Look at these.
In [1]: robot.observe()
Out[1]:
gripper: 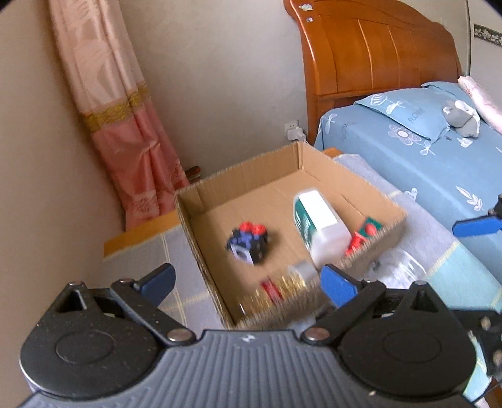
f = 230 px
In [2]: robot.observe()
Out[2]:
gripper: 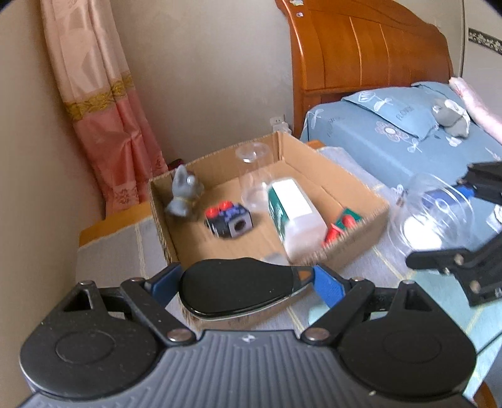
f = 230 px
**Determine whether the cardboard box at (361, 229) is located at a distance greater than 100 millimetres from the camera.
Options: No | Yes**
Yes

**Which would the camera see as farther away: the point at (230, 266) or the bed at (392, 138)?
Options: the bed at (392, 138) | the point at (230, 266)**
the bed at (392, 138)

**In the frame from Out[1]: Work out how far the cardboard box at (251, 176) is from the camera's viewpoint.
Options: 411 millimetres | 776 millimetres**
411 millimetres

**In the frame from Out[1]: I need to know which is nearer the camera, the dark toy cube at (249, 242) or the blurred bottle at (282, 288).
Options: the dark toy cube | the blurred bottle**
the blurred bottle

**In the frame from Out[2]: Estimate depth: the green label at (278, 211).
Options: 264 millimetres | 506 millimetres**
264 millimetres

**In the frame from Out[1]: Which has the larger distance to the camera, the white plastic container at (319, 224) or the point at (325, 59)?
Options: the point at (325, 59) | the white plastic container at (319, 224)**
the point at (325, 59)

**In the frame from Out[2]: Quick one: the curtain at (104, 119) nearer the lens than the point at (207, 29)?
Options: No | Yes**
Yes

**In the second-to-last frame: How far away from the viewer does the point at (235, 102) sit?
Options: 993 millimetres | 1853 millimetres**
993 millimetres

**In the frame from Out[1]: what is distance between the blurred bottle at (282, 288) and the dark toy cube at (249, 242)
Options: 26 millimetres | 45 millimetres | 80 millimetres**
80 millimetres

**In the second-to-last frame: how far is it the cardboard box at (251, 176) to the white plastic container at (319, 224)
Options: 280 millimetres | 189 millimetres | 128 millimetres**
189 millimetres

